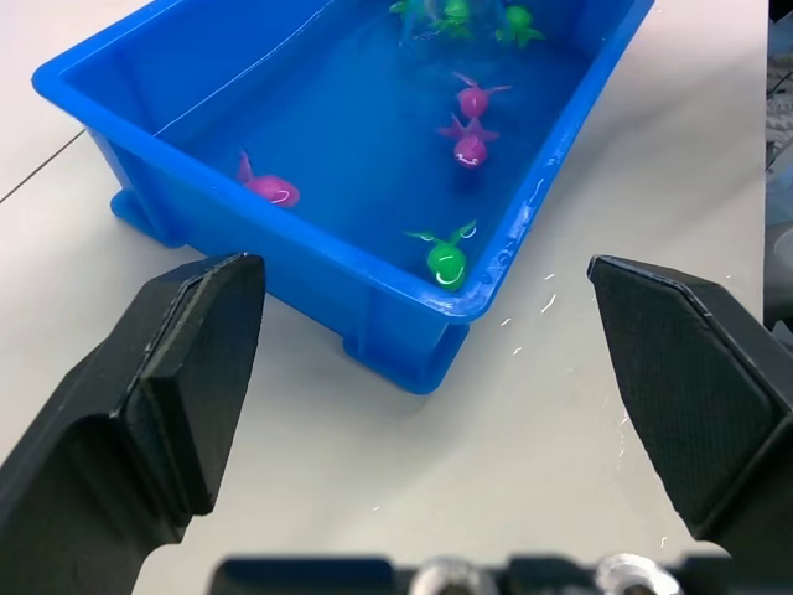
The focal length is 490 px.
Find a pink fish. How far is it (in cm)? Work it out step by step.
Position in the image: (274, 189)
Endpoints: (239, 165), (295, 204)
Span in the image = √((295 - 239)² + (204 - 165)²) = 68 px
Real span ≈ 3.7 cm
Depth = focal length · real span / span in the image = 490 · 3.7 / 68 = 26.7 cm
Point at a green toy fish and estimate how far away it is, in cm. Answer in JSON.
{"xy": [518, 31], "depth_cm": 31.8}
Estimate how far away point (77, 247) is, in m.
0.240
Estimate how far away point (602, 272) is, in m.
0.095
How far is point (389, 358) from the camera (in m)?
0.213
